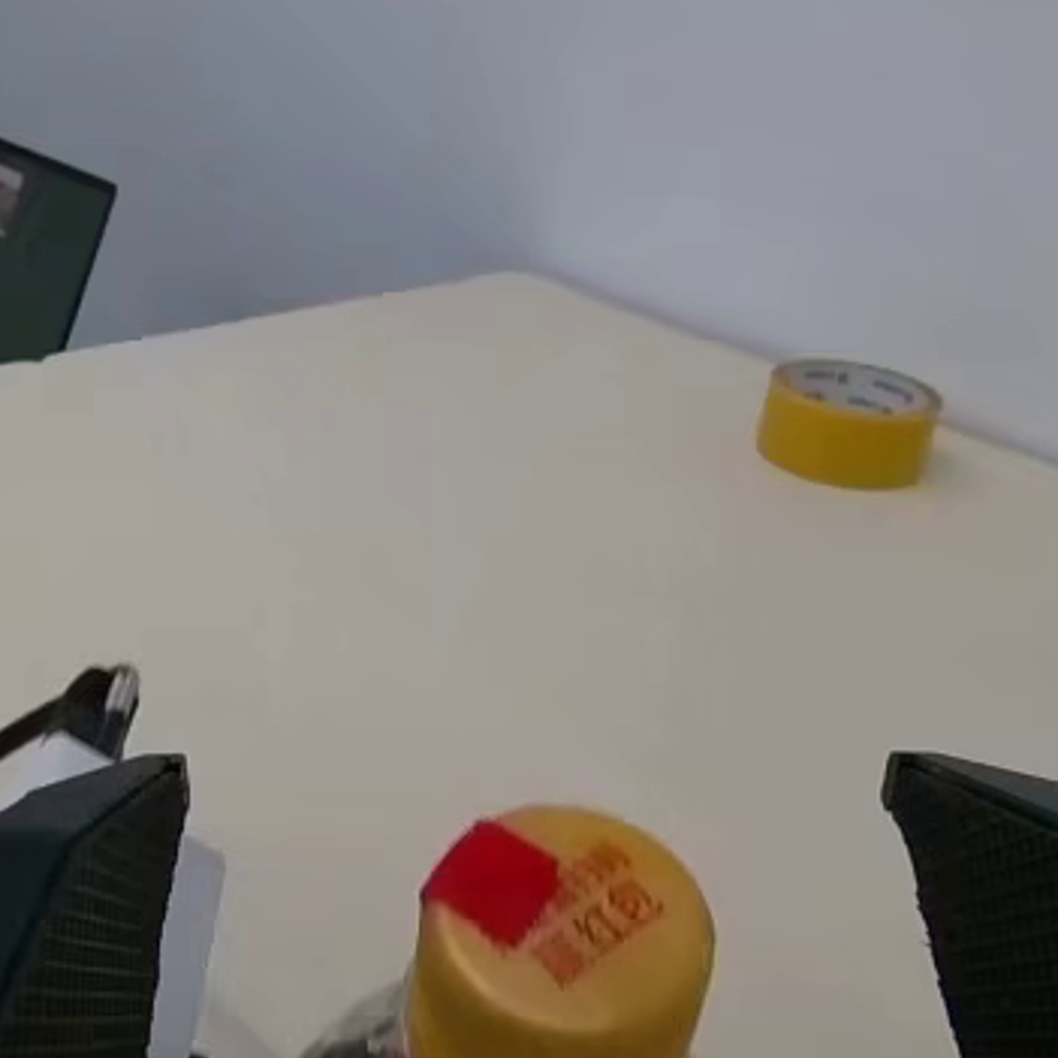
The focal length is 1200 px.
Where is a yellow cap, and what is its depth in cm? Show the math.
Location: (556, 1032)
Opposite edges: (420, 943), (698, 1013)
Size in the image = sqrt((698 - 420)^2 + (1013 - 943)^2) = 287 px
Actual size ≈ 2.7 cm
Depth = focal length * actual size / size in the image = 1200 * 2.7 / 287 = 11.3 cm
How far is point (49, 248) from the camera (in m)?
0.81
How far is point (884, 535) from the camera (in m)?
0.53
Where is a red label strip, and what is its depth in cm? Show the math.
Location: (495, 875)
Opposite edges: (446, 853), (545, 912)
Size in the image = sqrt((545 - 446)^2 + (912 - 853)^2) = 115 px
Actual size ≈ 1.2 cm
Depth = focal length * actual size / size in the image = 1200 * 1.2 / 115 = 12.5 cm
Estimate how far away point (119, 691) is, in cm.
17.7
